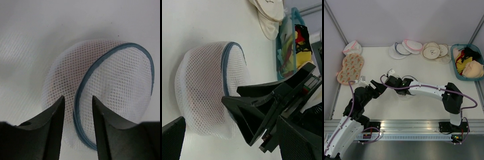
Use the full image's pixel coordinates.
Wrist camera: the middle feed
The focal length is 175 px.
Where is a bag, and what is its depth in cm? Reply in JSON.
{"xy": [204, 94], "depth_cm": 28.9}
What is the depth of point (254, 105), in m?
0.195
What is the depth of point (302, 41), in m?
0.732
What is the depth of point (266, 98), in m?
0.184
